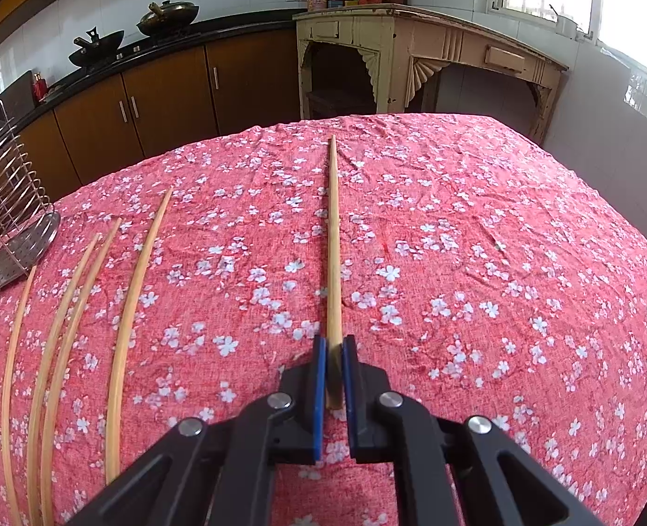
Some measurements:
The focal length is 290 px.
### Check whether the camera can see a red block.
no

### camera to the cream wooden side table at (x=410, y=59) distance pls
about 48.5 cm

### In this image, is pixel (x=91, y=196) over 43 cm away from the camera?
no

### Give me the range from the camera to pixel (x=447, y=446).
about 5.8 cm

